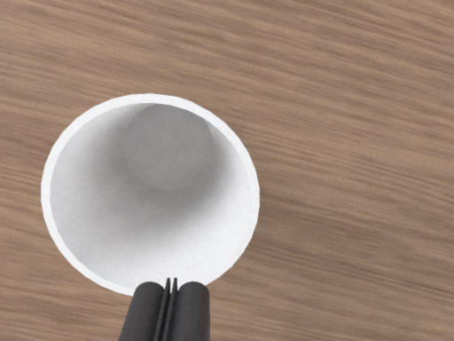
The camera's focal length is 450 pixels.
| the cup L-R distance from jaws | left: 0.027 metres |
| lateral move to align with point (x=254, y=258) | right: 0.031 metres |
| point (x=166, y=4) offset left or right of the gripper | left: 0.016 metres |
| Wrist image vertical direction from the tool axis for point (x=228, y=337) | down |
| tool tip to the cup along axis | 0.143 metres |
| point (x=228, y=337) offset from gripper (L/R) | right: 0.015 metres |
| point (x=254, y=258) depth from viewpoint | 0.268 metres |
| point (x=228, y=337) along-axis offset from fingertips | 0.156 metres |
